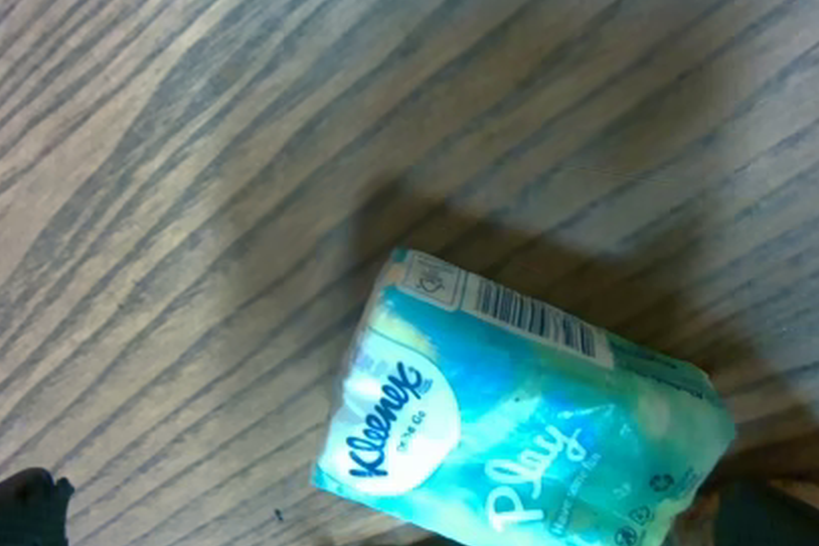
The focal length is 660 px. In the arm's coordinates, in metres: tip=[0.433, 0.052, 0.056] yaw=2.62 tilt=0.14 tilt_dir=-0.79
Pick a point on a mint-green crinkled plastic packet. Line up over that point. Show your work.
Mint-green crinkled plastic packet: pixel (526, 434)
Where the gripper would land: (430, 380)
Offset right in the image ≈ 0.019 m
Offset up in the image ≈ -0.010 m
Image right, in the arm's axes = (cos(yaw), sin(yaw)) = (cos(2.62), sin(2.62)) = (-0.867, 0.498)
Image up, in the arm's axes = (-sin(yaw), cos(yaw)) = (-0.498, -0.867)
Move = offset right × image right + offset up × image up = 0.019 × (-0.867, 0.498) + (-0.010) × (-0.498, -0.867) = (-0.011, 0.018) m
New position = tip + move = (0.433, 0.052) + (-0.011, 0.018) = (0.422, 0.070) m
Distance to move = √((-0.011)² + 0.018²) = 0.021 m
Already lined up (within 0.02 m)? 0.021 ≥ 0.02, so no
